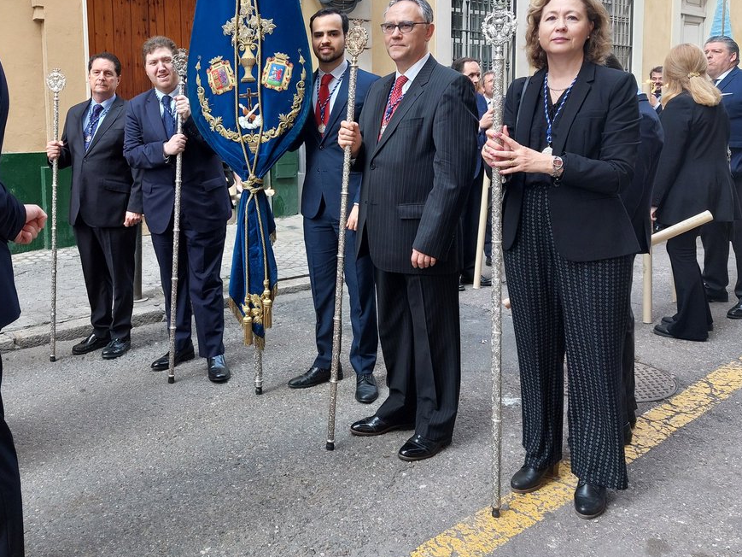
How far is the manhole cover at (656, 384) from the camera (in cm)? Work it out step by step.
Opposite edges: (635, 382), (676, 382)
True size ≈ 23.8 cm
Size in the image = 676 − 635 = 41 px
Focal length ≈ 720 px
Distance from the camera = focal length × true size ÷ size in the image = 720 × 23.8 ÷ 41 = 418.0 cm
